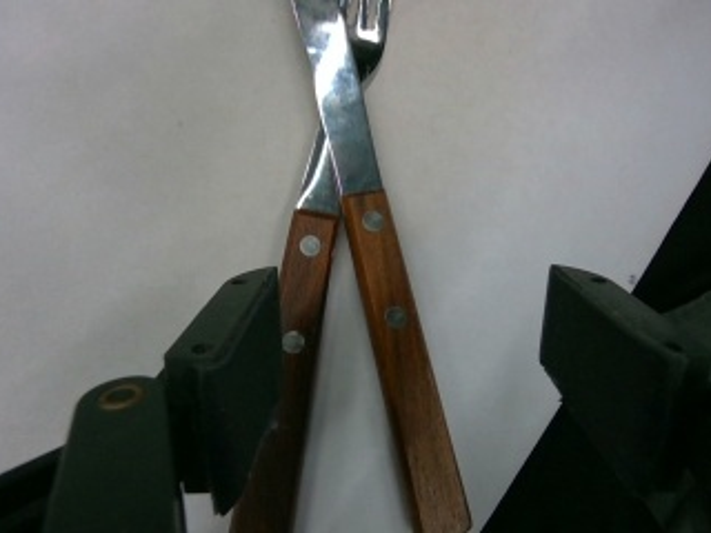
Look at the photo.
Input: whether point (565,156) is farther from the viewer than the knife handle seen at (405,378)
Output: Yep
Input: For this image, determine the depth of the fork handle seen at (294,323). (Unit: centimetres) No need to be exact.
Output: About 13 cm from the camera.
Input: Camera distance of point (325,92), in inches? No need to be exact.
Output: Looks like 6 in.
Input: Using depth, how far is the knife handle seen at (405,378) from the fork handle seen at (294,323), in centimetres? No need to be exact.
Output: The distance is about 3 cm.
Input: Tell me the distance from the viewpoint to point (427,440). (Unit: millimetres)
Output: Roughly 129 mm.
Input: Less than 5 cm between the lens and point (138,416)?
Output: Nope
